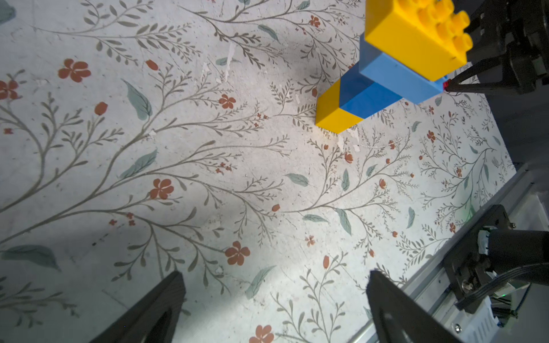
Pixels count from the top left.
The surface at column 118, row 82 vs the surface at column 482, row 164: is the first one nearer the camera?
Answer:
yes
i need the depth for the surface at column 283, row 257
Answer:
around 17.0 cm
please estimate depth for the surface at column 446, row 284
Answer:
around 25.0 cm
